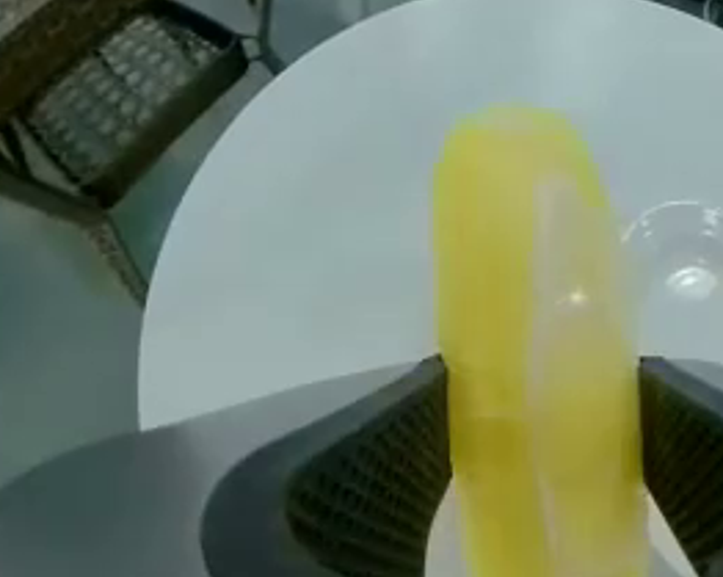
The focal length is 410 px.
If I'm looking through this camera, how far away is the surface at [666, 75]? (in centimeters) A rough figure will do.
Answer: 20 cm
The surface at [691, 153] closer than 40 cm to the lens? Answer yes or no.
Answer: Yes
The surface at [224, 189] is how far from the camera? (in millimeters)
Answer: 210 mm
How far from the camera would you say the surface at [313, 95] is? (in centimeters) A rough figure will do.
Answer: 22 cm
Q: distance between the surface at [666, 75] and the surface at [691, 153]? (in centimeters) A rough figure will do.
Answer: 7 cm
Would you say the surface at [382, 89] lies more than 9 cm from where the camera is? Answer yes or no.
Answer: Yes
